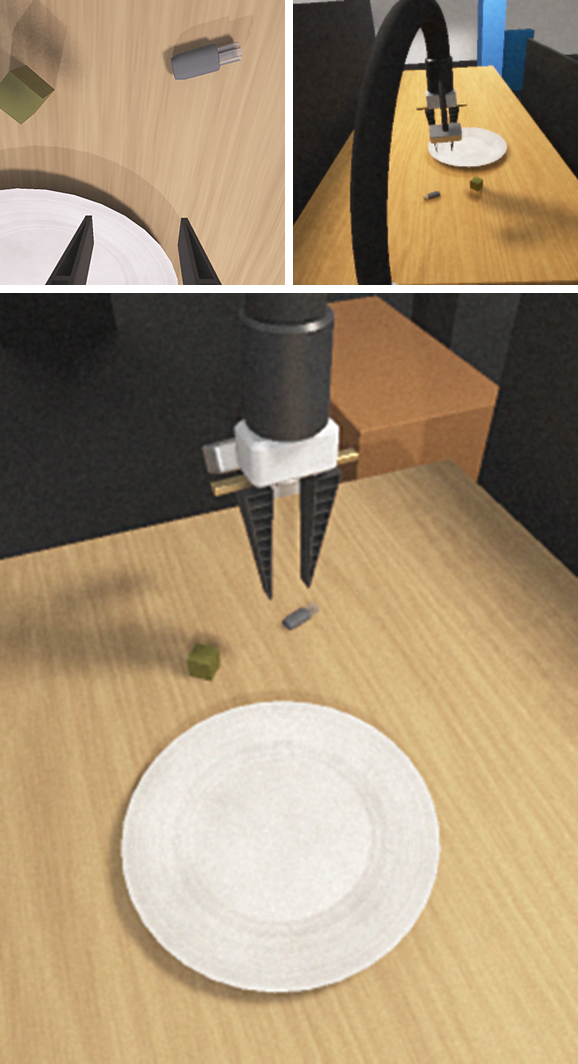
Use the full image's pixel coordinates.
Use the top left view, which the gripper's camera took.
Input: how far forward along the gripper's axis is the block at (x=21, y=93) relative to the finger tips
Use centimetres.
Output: Around 8.2 centimetres
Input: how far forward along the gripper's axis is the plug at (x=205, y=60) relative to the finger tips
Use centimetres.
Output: Around 9.4 centimetres
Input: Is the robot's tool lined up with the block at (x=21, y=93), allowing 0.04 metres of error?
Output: Nope
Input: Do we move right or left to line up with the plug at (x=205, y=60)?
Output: Right
